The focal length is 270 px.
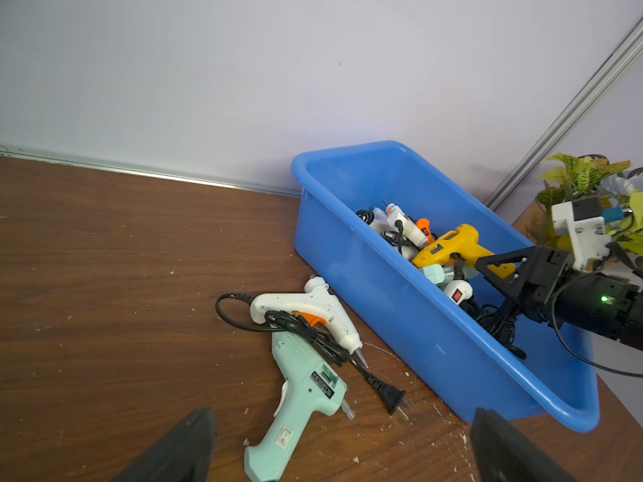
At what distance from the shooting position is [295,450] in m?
0.233

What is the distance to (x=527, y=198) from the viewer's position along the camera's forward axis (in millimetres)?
642

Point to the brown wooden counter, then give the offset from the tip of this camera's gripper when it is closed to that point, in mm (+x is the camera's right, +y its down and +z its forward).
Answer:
(76, 292), offset (-241, -10, 182)

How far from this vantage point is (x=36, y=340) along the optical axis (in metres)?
0.235

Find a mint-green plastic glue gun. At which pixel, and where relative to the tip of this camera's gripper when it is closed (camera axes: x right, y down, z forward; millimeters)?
(306, 383), offset (-20, 73, 163)

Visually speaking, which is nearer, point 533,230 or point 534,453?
point 534,453

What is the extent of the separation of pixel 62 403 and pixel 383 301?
29.3 centimetres

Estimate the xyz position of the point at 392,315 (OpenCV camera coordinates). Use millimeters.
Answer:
(85, 83, 309)

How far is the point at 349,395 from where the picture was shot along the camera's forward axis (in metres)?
0.284

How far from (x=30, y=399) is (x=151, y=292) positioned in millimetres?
113

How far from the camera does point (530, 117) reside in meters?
0.565

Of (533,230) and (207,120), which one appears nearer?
(207,120)

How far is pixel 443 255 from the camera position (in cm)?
39.1

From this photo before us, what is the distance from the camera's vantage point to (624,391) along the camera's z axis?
1.507 feet

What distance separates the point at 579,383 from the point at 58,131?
26.18 inches

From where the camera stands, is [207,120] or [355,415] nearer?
[355,415]

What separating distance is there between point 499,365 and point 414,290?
9.5 cm

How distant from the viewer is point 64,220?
326 mm

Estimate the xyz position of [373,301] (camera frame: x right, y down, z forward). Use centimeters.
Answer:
(6.5, 7.1, 32.2)
